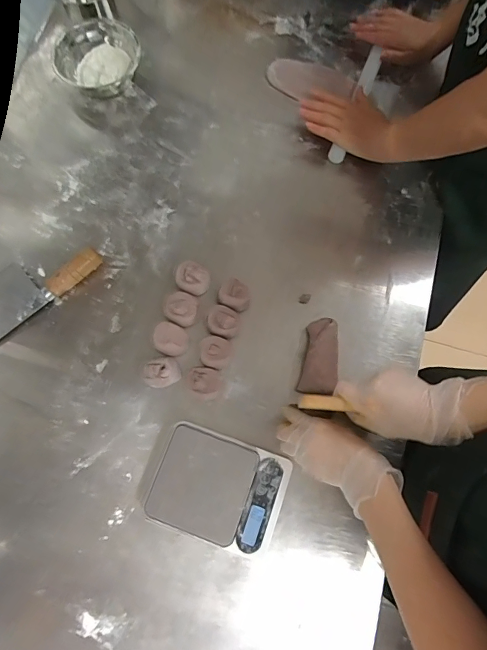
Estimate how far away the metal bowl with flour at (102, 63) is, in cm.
64.6
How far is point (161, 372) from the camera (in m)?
0.525
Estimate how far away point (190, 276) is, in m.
0.571
